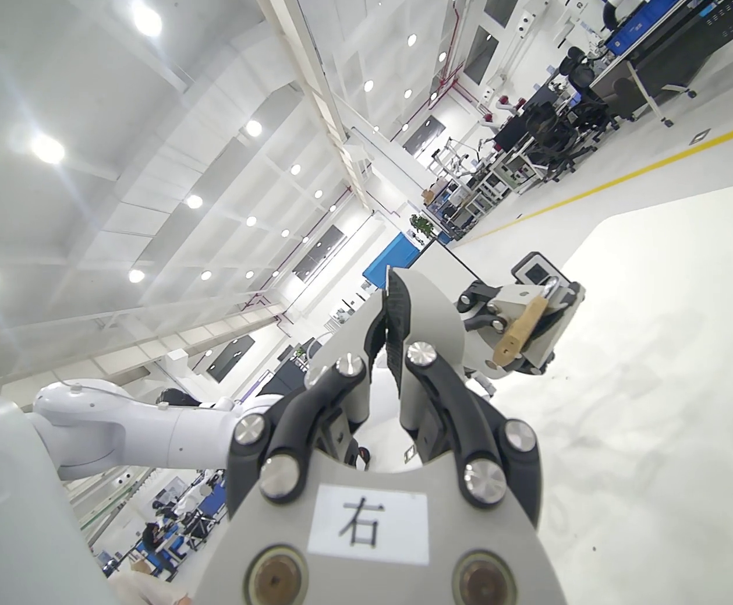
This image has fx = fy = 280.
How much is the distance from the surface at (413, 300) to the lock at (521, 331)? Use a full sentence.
The distance separating the surface at (413, 300) and the lock at (521, 331) is roughly 9.0 cm.
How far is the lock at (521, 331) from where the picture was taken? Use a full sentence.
The distance from the camera to the lock at (521, 331) is 15.4 cm.
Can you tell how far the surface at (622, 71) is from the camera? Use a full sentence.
The z-distance from the camera to the surface at (622, 71) is 222.4 cm.
